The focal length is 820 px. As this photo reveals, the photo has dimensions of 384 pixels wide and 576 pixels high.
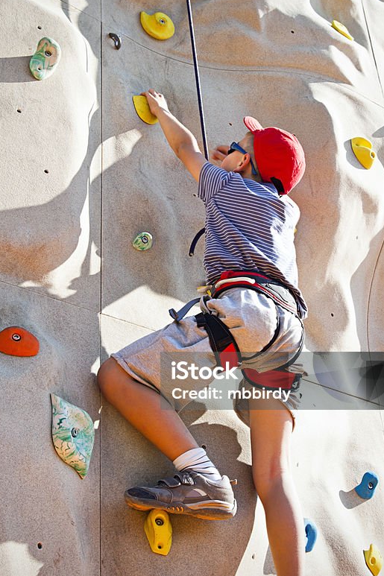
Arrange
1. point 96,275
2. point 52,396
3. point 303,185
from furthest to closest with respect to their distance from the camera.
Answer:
point 303,185
point 96,275
point 52,396

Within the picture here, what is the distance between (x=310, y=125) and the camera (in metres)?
3.21

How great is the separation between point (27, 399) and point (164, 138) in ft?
4.08

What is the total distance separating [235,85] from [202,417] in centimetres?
147

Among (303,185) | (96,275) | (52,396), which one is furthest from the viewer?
(303,185)

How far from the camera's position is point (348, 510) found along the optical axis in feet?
8.83

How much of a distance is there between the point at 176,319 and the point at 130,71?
3.87 ft

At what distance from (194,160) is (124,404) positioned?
79 cm

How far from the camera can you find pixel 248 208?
2.28 metres

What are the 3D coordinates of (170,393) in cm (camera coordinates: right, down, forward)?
(-6, 28, 218)

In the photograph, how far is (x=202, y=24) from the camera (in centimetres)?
332

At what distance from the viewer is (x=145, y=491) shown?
212cm

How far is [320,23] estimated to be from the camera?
11.6 feet

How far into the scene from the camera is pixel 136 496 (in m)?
2.13

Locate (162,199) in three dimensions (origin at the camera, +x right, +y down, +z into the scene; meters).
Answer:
(-0.10, -0.31, 2.81)

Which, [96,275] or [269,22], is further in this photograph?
[269,22]

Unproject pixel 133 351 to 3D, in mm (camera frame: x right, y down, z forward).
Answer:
(-155, 168, 2193)

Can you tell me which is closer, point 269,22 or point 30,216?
point 30,216

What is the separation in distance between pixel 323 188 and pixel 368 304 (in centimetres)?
51

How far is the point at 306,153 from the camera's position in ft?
10.5

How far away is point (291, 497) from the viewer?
7.22ft

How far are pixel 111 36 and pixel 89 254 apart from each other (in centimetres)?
92

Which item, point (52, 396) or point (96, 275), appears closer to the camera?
point (52, 396)
